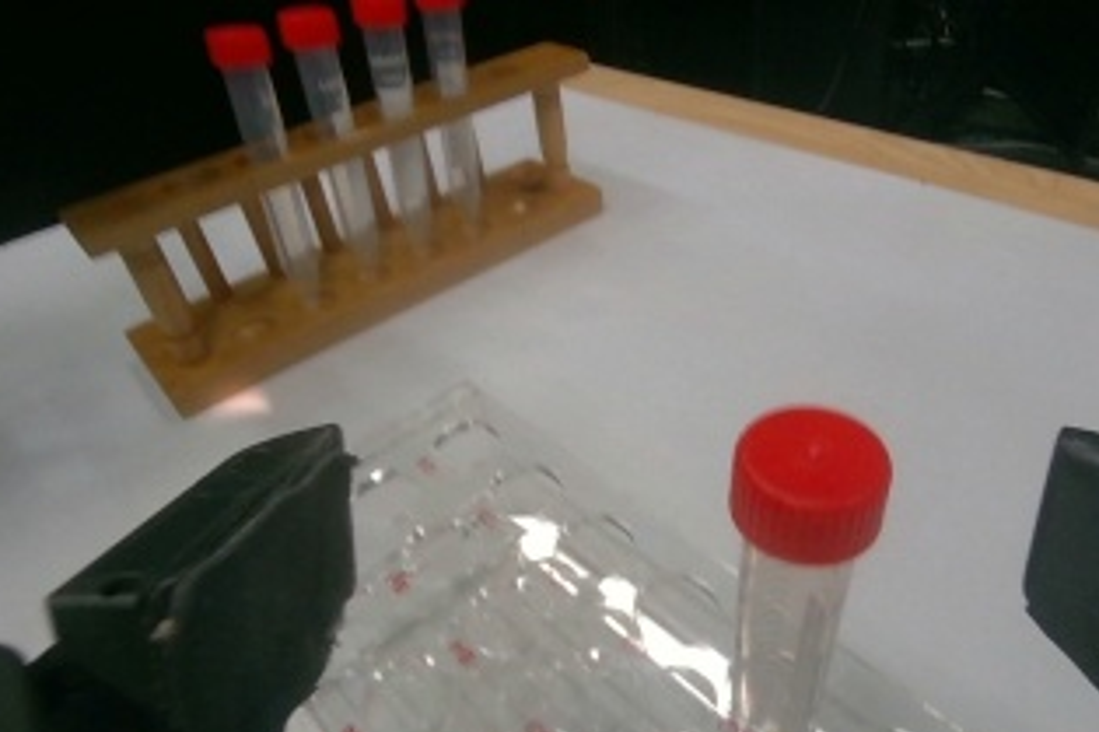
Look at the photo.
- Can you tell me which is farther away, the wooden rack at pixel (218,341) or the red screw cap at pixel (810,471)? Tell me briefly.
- The wooden rack.
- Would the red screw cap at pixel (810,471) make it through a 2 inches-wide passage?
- yes
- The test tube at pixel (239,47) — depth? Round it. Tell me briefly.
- About 11 inches from the camera.
